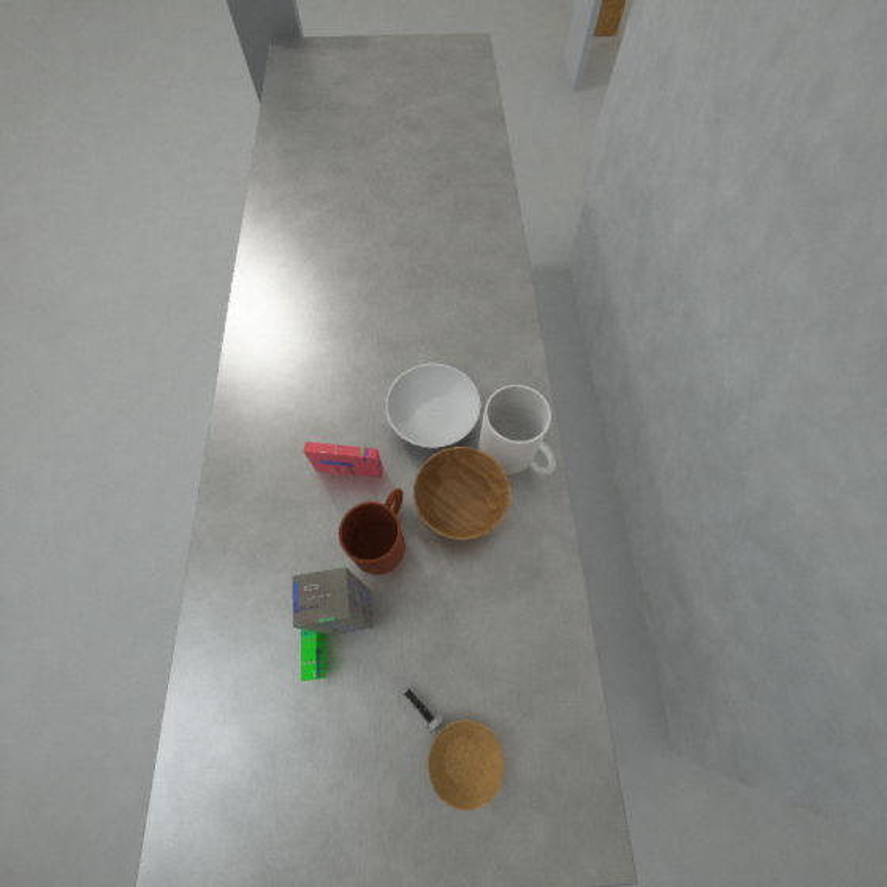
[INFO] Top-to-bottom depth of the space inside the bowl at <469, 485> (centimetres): 5.2
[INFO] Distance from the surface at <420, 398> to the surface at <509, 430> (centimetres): 14.9
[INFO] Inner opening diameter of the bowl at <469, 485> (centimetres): 12.4
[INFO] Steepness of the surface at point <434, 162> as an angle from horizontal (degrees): 0
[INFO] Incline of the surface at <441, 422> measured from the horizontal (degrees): 0
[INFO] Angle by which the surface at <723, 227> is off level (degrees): 90
